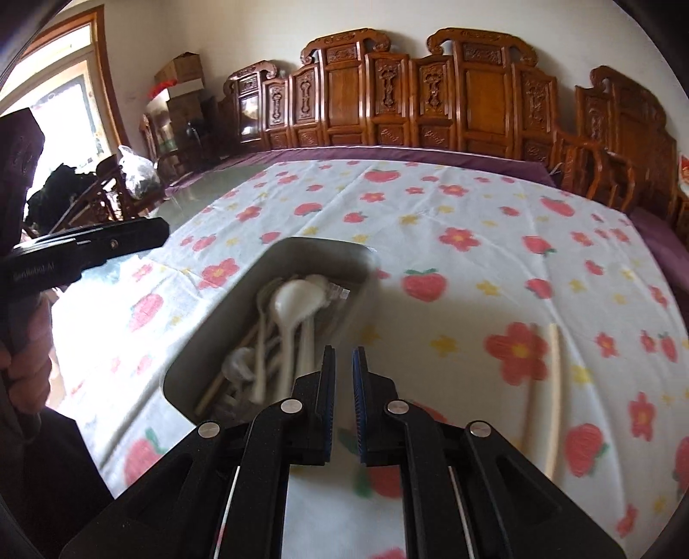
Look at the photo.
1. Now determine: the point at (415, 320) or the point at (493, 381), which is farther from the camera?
The point at (415, 320).
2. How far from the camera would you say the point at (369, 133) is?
1.154 meters.
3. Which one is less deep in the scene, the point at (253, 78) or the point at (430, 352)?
The point at (430, 352).
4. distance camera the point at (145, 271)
0.407 meters.
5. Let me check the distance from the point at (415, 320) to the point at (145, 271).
0.482 meters.
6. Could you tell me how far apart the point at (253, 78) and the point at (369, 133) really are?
0.924 meters.
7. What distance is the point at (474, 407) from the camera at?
0.175 meters.
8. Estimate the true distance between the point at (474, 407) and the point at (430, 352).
0.064 meters.
